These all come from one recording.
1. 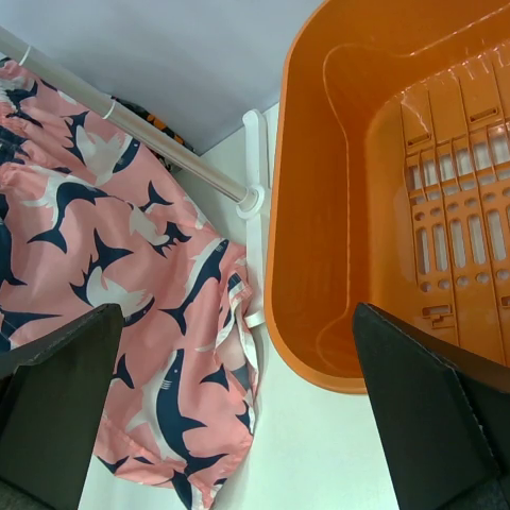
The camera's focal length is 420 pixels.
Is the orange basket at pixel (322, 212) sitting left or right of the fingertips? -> Right.
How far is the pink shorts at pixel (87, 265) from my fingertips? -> 36.7 cm.
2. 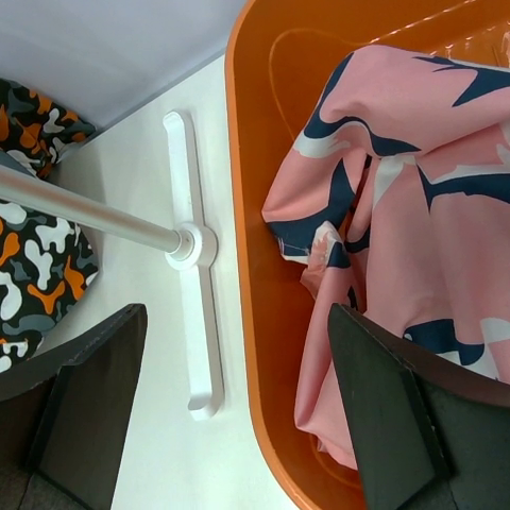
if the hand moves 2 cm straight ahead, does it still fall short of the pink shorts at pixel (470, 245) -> Yes.
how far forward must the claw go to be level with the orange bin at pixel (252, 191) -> 13.9 cm.
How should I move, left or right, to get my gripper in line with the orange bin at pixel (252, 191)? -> Right.
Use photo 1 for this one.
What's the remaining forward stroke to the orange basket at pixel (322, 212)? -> 20.2 cm.
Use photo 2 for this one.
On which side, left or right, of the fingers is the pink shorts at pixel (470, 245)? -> Right.
